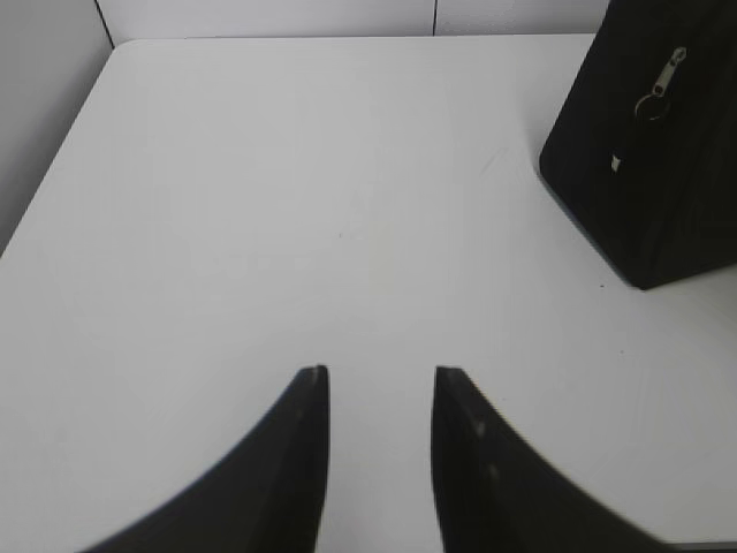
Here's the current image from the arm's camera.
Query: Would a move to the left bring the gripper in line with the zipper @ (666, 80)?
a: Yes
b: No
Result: b
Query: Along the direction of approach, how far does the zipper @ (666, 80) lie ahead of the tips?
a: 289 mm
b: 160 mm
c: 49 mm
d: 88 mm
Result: a
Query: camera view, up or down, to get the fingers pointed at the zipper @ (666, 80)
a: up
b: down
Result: a
